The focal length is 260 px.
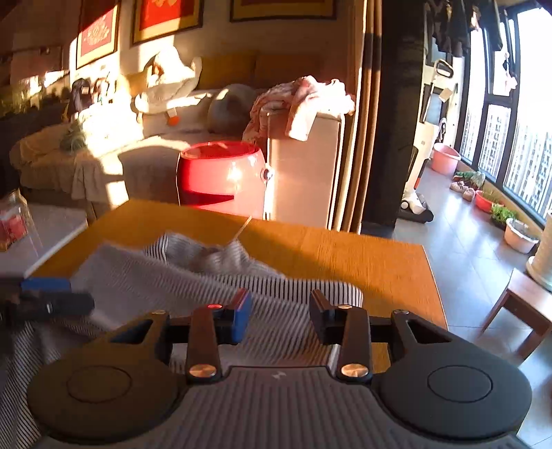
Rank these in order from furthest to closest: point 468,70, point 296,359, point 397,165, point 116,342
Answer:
point 468,70
point 397,165
point 296,359
point 116,342

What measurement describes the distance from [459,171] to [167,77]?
3.376 m

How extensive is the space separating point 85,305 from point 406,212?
1.716 meters

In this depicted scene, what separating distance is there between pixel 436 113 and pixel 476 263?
8.861 feet

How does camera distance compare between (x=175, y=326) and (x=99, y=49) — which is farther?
(x=99, y=49)

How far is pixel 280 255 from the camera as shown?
323 millimetres

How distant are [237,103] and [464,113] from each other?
11.211ft

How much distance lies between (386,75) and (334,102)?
0.538 metres

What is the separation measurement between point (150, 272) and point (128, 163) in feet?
3.442

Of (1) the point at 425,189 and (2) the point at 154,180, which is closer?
(2) the point at 154,180

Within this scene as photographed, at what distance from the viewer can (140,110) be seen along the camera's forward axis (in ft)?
4.636

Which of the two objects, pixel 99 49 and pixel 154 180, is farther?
pixel 99 49

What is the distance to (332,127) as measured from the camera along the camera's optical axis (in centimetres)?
73.8

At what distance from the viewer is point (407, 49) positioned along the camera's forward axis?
915 mm

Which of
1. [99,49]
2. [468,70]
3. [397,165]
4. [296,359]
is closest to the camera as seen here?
[296,359]

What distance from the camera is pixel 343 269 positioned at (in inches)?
11.87

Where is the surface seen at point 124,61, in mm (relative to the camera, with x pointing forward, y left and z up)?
(1514, 1310, 1470)

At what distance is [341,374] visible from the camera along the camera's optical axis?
56mm

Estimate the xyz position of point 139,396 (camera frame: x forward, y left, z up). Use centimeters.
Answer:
(4.3, 3.1, -3.6)

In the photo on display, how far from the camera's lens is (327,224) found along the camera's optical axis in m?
0.921

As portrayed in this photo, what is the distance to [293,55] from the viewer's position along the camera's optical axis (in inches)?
50.21

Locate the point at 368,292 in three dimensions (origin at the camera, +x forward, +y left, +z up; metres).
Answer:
(0.267, -0.099, -0.064)

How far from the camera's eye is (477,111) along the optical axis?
2.329 m
